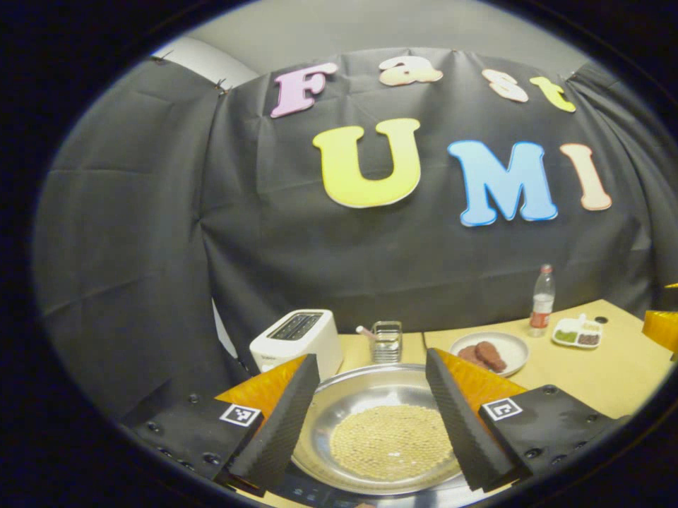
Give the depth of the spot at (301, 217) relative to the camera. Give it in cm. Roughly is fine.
74 cm

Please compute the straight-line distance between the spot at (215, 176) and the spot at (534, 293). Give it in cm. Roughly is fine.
124 cm

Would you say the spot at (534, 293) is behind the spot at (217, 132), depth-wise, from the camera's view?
no

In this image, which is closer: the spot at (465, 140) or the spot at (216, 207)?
the spot at (465, 140)

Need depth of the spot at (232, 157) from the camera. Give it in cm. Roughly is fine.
78 cm

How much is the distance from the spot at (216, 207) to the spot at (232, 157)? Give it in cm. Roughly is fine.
24 cm

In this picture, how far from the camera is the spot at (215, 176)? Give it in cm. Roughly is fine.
81 cm

